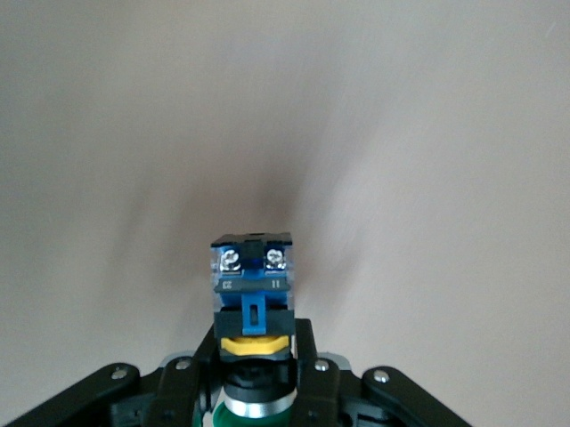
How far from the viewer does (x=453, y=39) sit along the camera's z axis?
0.204 metres

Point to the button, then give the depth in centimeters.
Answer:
[254, 283], 11.9 centimeters

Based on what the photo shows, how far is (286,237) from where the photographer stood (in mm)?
132

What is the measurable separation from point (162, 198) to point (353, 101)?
12.6 centimetres

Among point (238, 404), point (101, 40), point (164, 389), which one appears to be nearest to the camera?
point (164, 389)

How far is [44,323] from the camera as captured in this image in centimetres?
20.3

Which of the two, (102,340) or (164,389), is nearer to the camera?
(164,389)

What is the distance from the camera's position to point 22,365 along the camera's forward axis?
8.02 inches

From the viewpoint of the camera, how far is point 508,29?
0.671ft

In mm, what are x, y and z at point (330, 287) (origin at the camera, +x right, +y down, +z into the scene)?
(26, 44, 209)

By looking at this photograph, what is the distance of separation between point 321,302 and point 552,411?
0.165m

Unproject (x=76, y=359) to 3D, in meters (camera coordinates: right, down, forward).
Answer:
(-0.127, 0.087, 0.205)

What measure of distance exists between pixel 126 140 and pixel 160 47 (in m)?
0.057

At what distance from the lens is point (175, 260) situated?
8.05 inches

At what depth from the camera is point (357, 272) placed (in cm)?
20.9

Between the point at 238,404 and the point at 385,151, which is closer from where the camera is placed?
the point at 238,404

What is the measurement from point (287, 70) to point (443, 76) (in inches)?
3.68

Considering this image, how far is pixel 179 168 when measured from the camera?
0.662ft
